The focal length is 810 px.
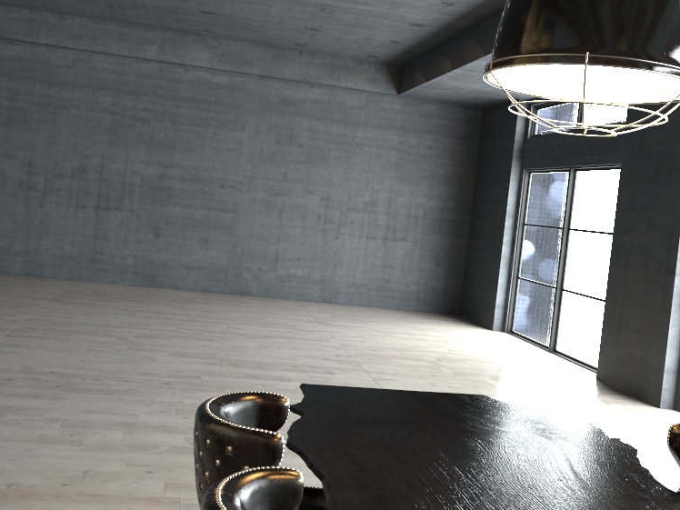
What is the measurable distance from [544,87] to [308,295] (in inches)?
465

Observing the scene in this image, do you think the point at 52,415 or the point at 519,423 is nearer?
the point at 519,423

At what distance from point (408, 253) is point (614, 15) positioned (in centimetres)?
1255

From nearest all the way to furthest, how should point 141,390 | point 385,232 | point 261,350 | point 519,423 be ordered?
point 519,423 < point 141,390 < point 261,350 < point 385,232

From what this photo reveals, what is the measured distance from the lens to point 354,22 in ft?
36.7

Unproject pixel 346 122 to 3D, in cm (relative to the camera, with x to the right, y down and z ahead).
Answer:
(12, -235, 1417)

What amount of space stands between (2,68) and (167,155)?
2.98m

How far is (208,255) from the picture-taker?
13912 millimetres

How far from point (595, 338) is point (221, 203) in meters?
6.63

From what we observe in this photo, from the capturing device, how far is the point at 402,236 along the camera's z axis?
14.5m

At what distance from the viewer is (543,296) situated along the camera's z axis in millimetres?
12153

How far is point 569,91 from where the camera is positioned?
8.57 feet

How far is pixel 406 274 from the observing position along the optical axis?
575 inches

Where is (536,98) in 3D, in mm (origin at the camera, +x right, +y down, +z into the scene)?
(3149, -2501, 12756)

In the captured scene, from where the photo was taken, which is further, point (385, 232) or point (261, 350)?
point (385, 232)

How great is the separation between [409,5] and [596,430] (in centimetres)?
757

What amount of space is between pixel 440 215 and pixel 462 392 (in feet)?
22.0

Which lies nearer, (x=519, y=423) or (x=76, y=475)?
(x=519, y=423)

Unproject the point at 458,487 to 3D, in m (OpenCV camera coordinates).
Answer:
(0.36, 0.71, 2.51)

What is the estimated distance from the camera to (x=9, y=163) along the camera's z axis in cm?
1319

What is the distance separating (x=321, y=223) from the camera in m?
14.2

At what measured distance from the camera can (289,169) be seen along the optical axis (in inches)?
553

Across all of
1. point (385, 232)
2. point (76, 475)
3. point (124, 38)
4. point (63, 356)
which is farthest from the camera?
point (385, 232)
